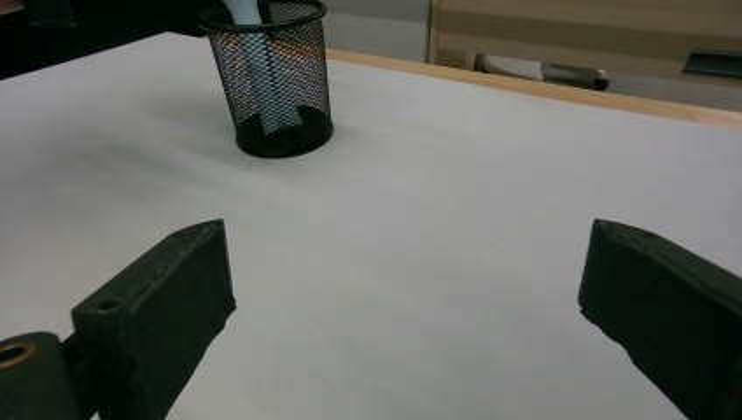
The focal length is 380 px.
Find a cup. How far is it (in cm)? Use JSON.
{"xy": [272, 79], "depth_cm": 26.1}
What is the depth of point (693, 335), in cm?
6.5
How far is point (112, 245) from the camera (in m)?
0.226
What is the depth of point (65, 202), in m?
0.261
